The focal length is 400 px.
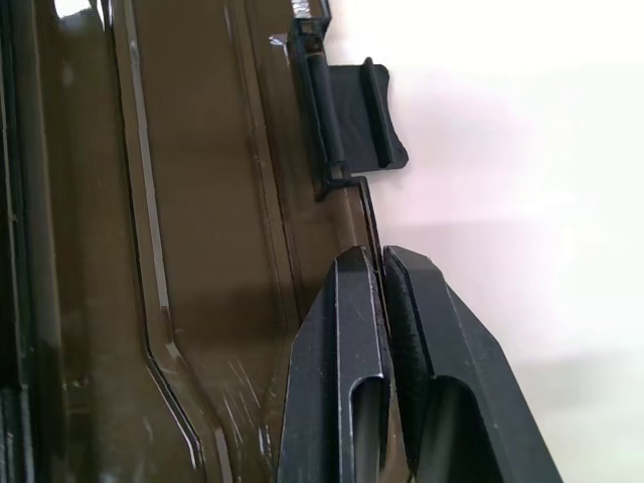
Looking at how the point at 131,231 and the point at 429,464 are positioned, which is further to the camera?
the point at 131,231

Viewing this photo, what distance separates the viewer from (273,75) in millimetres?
113

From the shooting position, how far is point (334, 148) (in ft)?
0.338

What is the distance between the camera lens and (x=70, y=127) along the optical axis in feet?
0.327

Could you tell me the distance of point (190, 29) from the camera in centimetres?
11.3

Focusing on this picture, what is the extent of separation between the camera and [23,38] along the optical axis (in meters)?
0.102

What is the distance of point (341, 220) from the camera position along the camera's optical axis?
0.107 meters

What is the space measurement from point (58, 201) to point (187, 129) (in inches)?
1.42

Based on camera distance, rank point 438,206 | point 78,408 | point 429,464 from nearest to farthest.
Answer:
1. point 429,464
2. point 78,408
3. point 438,206

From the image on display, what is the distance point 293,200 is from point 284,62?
0.137 feet

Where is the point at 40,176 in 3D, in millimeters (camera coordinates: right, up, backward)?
(-67, 16, -95)

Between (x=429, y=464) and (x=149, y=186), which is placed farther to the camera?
(x=149, y=186)

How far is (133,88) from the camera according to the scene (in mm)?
105

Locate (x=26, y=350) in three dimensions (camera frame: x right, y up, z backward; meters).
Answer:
(-0.065, -0.024, -0.087)

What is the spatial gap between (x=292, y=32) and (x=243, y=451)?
0.363ft

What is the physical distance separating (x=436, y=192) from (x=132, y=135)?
0.289 feet

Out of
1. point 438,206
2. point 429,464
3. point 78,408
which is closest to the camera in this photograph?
point 429,464

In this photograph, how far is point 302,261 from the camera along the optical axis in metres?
0.105

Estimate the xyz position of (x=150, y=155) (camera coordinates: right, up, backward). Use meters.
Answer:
(-0.043, 0.022, -0.102)

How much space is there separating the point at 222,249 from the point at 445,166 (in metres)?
0.073

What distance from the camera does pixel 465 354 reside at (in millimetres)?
63

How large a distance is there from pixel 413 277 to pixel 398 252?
0.016m
